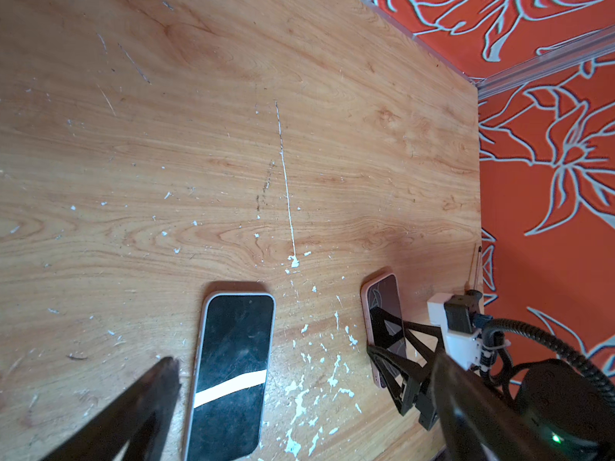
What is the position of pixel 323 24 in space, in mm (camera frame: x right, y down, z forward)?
(21, -258, 338)

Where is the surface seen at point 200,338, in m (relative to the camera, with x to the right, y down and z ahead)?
(-0.097, 0.091, 0.235)

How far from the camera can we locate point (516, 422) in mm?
69

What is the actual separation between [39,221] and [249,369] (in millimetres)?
207

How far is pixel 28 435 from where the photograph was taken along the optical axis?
177mm

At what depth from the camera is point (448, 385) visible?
0.090 m

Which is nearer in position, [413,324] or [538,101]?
[413,324]

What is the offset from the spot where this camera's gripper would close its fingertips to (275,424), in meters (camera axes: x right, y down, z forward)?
(-0.033, 0.152, 0.196)

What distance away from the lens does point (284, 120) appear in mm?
301

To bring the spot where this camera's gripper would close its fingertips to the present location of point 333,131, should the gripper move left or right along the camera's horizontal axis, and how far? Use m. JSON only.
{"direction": "right", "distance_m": 0.037}

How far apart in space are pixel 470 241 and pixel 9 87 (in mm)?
720

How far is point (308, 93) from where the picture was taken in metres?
0.322

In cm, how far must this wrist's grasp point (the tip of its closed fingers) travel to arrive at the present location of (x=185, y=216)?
18.8

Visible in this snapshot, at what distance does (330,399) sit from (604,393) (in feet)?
0.832

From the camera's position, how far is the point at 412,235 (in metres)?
0.457

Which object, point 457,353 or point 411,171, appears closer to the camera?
point 457,353

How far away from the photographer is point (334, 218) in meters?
0.347

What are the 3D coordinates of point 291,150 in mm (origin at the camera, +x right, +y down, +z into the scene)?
(-20, -91, 306)

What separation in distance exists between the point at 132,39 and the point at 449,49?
0.596 metres

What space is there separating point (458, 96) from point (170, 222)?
2.063ft

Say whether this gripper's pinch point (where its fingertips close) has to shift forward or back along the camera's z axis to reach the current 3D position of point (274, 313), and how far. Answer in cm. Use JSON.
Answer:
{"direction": "forward", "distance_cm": 18.1}

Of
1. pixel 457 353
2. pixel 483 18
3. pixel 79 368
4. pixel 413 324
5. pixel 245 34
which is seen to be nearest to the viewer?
pixel 79 368

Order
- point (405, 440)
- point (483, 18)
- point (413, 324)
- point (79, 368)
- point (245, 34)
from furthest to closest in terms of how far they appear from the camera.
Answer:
point (483, 18)
point (405, 440)
point (413, 324)
point (245, 34)
point (79, 368)

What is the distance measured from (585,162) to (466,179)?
227mm

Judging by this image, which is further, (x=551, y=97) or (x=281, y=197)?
(x=551, y=97)

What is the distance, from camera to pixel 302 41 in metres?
0.317

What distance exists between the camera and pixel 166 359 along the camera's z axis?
0.291 feet
